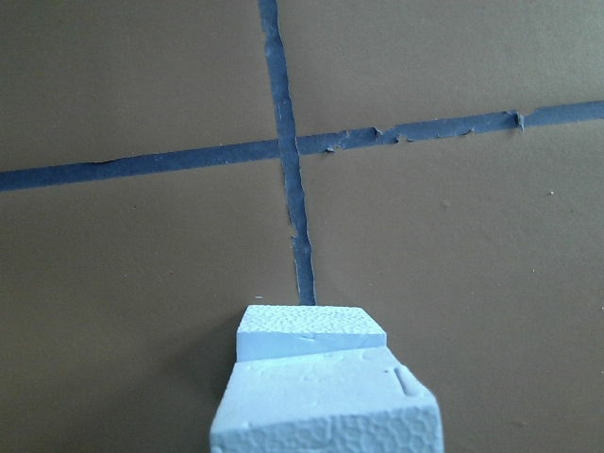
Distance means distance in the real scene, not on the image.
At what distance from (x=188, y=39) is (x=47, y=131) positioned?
8.6 cm

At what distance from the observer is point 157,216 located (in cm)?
22.7

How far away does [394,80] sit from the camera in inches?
9.25

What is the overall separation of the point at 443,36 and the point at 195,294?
0.627 ft

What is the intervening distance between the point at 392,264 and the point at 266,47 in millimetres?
133

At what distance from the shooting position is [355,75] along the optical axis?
0.234 metres

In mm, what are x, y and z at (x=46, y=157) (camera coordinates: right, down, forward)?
(-131, -37, 224)

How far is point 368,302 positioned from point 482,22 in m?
0.164

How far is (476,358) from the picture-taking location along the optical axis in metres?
0.238

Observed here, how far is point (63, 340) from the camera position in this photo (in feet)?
0.737

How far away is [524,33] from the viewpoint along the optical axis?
0.239 m

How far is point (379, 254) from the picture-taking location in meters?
0.235

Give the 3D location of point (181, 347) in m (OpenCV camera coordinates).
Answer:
(-0.063, 0.062, 0.228)

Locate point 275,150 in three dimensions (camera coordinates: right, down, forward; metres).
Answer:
(-0.014, -0.041, 0.231)

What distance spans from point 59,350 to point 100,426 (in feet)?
0.145

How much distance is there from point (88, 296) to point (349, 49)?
188 millimetres

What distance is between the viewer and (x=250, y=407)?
0.125m

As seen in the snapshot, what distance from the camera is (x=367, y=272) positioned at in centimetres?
23.4
